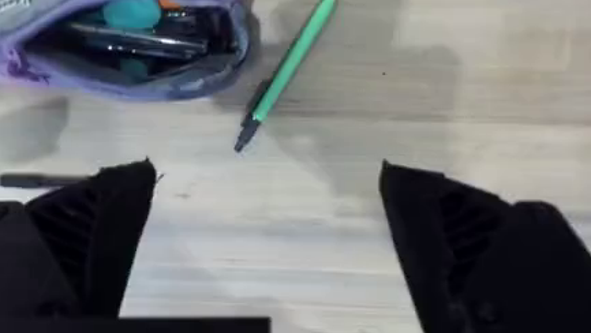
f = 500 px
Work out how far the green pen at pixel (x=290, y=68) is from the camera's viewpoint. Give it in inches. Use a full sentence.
Relative to the camera, the green pen at pixel (x=290, y=68) sits at a depth of 15.3 inches.
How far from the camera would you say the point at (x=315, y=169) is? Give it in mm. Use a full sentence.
The point at (x=315, y=169) has a depth from the camera of 430 millimetres.
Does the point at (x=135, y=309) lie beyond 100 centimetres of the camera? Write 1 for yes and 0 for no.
0
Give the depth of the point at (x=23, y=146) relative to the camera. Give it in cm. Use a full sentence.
Seen from the camera, the point at (x=23, y=146) lies at a depth of 41.5 centimetres.
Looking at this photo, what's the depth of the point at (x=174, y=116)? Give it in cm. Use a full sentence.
Relative to the camera, the point at (x=174, y=116) sits at a depth of 40.9 centimetres.
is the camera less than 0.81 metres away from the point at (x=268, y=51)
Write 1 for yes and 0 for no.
1
